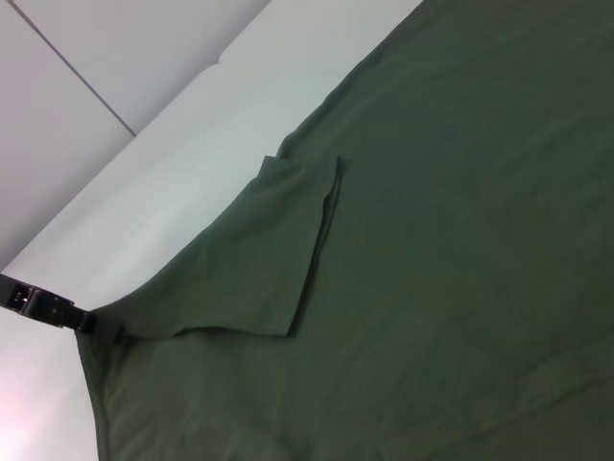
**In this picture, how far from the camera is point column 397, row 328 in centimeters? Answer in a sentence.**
It's about 36.9cm away.

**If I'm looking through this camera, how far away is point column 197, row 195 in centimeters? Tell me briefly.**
Maybe 62.3cm.

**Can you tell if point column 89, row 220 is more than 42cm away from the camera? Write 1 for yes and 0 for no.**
1

